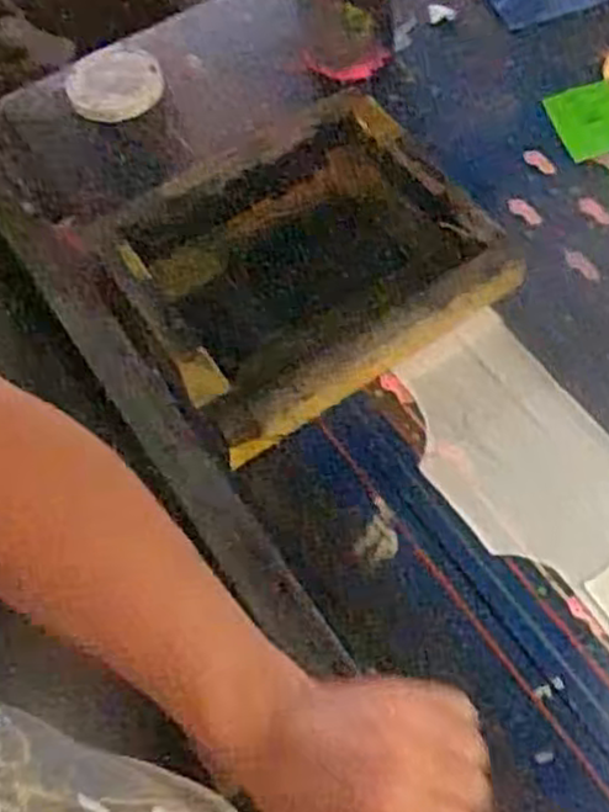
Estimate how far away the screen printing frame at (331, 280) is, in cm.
74.8
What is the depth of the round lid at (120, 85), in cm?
88.5
